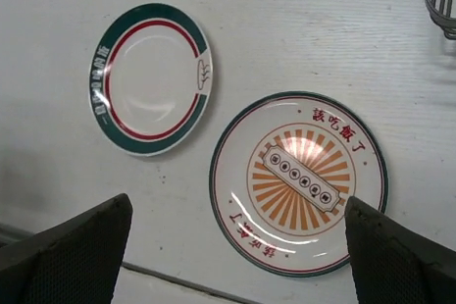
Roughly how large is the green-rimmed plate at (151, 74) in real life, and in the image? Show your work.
Physical span: about 17.5 cm
Edge pixels: (117, 145), (183, 13)
Apparent span = sqrt((183 - 117)^2 + (145 - 13)^2) = 148 px
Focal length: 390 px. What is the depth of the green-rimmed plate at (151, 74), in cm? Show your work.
Distance from the camera = focal length * physical span / apparent span = 390 * 17.5 / 148 = 46.1 cm
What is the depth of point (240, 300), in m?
0.420
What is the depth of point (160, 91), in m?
0.458
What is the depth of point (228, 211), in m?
0.421
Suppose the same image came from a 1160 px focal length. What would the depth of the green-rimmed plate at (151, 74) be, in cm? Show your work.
Distance from the camera = focal length * physical span / apparent span = 1160 * 17.5 / 148 = 137.2 cm
